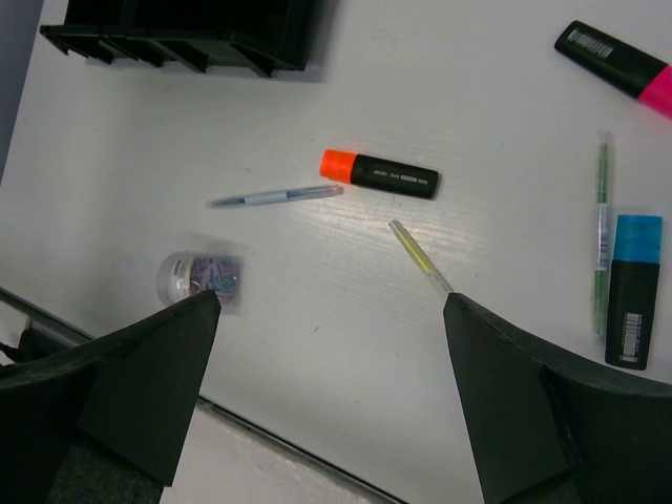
Question: How far is the pink-ended marker at pixel <635, 72> from my fingertips?
Answer: 28.3 cm

